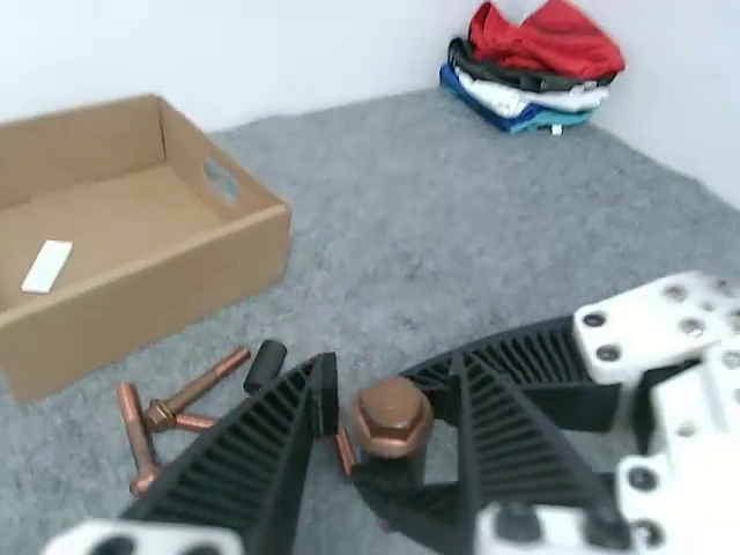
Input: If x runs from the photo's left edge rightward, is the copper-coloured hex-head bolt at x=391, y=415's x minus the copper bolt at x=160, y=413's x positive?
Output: yes
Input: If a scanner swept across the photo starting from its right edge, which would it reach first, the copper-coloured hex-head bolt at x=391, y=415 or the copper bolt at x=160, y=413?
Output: the copper-coloured hex-head bolt
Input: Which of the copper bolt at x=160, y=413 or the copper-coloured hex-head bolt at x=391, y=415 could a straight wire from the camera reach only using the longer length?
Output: the copper bolt
